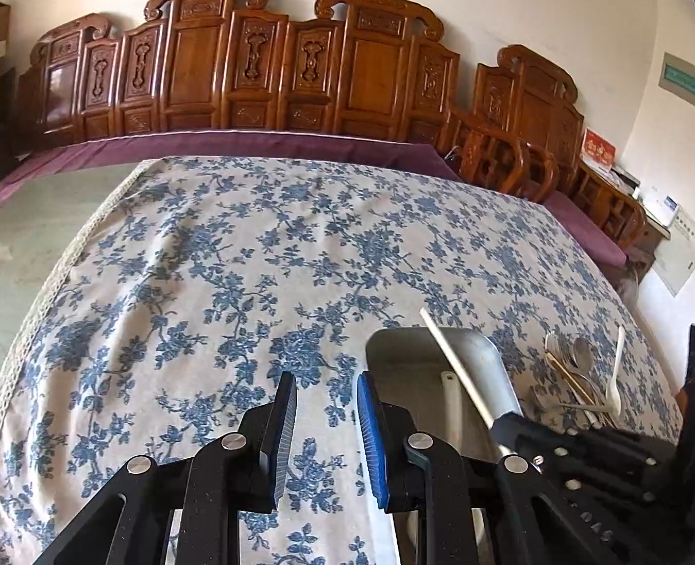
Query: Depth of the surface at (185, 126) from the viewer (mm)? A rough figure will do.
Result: 1039
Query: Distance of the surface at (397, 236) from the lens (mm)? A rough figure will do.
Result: 452
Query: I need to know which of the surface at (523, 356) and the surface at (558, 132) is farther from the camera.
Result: surface at (558, 132)
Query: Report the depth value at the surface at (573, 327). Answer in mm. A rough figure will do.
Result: 386
